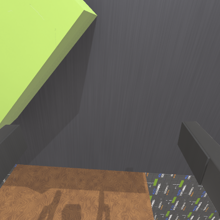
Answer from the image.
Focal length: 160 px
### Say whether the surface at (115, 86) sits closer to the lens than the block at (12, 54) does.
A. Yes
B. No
B

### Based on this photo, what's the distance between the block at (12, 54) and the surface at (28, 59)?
0.9 cm.

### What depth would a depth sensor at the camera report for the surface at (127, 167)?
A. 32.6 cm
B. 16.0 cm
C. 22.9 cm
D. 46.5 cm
C

